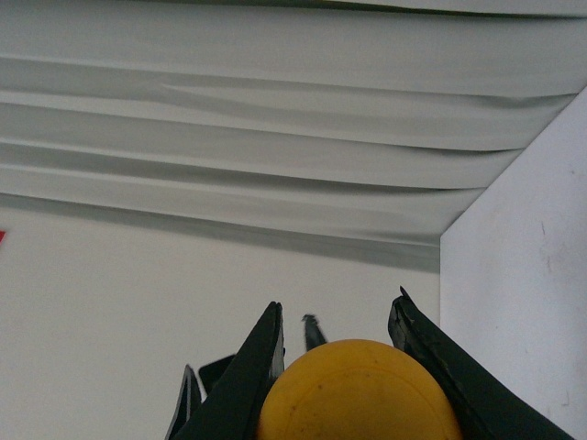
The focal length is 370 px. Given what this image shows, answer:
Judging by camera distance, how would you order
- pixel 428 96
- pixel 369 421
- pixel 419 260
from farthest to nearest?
pixel 419 260
pixel 428 96
pixel 369 421

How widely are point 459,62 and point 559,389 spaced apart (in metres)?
0.384

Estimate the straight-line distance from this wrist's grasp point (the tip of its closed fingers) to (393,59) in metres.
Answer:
0.356

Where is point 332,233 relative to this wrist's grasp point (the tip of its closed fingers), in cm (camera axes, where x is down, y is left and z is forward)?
(-0.2, -8.2, 75.9)

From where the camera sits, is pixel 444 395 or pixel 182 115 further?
pixel 182 115

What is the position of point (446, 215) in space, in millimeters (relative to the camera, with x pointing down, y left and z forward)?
(-17, -306, 734)

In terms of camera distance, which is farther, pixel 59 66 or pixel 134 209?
pixel 134 209

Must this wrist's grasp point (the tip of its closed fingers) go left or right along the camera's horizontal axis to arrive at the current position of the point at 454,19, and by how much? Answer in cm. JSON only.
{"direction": "right", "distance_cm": 14.4}

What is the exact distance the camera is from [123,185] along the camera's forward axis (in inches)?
29.29

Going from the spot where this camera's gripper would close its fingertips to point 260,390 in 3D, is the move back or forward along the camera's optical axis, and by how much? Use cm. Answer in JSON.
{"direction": "back", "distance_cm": 3.3}

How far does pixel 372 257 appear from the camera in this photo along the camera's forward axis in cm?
85.8

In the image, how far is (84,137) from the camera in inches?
23.29

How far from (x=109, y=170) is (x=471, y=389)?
747mm

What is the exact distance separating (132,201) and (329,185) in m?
0.447

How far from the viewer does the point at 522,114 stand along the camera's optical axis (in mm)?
462

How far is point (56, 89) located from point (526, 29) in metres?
0.561

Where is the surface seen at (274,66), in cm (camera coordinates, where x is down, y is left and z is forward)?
(-17.4, 2.1, 40.1)

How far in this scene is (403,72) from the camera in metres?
0.395

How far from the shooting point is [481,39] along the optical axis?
35.8cm

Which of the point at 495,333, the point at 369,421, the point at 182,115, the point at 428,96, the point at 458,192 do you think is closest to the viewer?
the point at 369,421

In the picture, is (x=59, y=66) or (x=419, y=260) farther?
(x=419, y=260)

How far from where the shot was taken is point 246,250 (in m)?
0.873

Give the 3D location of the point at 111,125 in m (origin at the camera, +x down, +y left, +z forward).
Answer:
(-0.151, 0.277, 0.550)

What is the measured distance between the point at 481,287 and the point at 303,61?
48.2 centimetres

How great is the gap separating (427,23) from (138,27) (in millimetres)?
293

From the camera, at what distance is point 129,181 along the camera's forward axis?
72.3 cm

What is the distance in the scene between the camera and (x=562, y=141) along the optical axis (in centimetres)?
45.4
